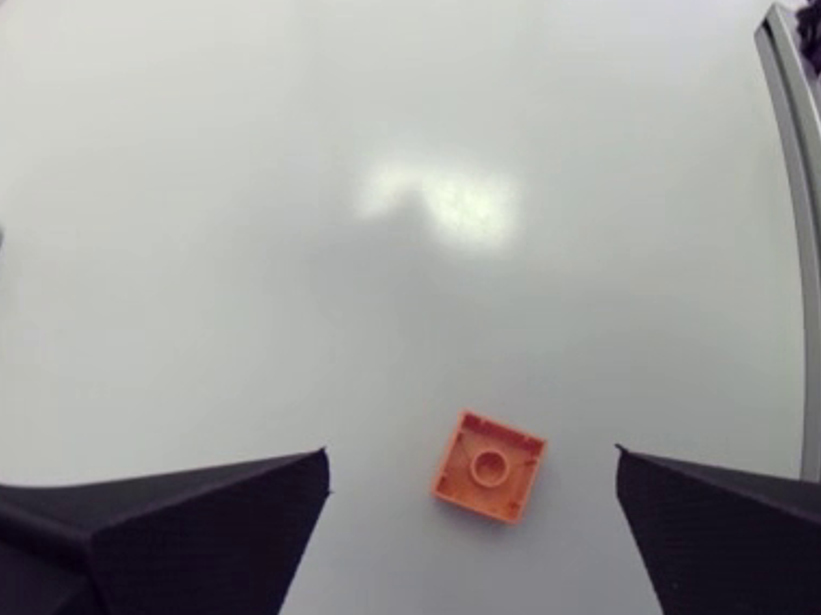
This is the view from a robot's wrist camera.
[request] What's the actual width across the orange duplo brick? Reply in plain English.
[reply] Around 3.2 centimeters across.
